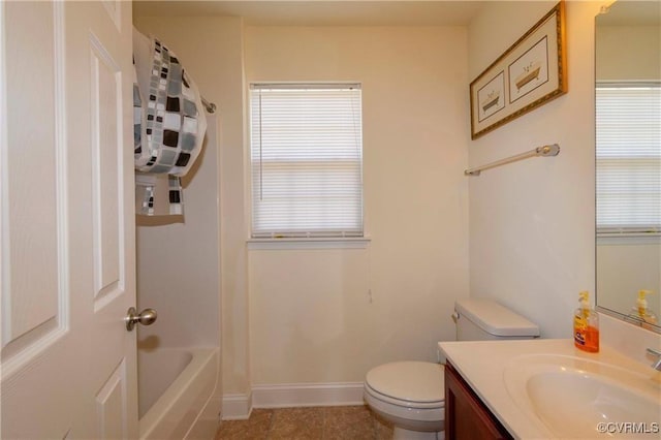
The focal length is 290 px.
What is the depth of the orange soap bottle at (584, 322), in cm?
94.7
